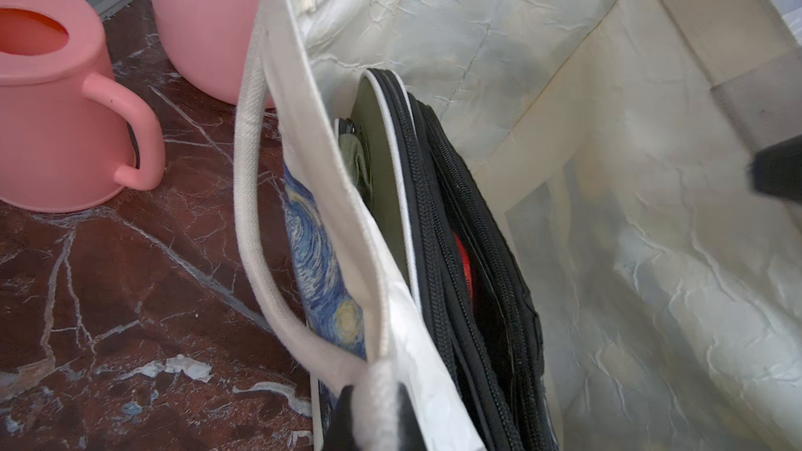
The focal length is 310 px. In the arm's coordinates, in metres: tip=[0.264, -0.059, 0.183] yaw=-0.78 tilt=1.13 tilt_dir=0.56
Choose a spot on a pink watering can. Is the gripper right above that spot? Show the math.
Pink watering can: at (33, 107)
Spot straight below the gripper: (272, 432)
Offset right in the picture ≈ -0.174 m
Offset up in the picture ≈ 0.139 m
Picture right, in the arm's axes = (cos(yaw), sin(yaw)) = (cos(-0.78), sin(-0.78)) = (0.711, -0.703)
Picture up, in the arm's axes = (-sin(yaw), cos(yaw)) = (0.703, 0.711)
Move = offset right × picture right + offset up × picture up = -0.174 × (0.711, -0.703) + 0.139 × (0.703, 0.711) = (-0.026, 0.221) m
Target = tip + move = (0.264, -0.059) + (-0.026, 0.221) = (0.238, 0.162) m
Length of the move = √((-0.026)² + 0.221²) = 0.223 m
Lined up (within 0.02 m)? 0.223 ≥ 0.02, so no
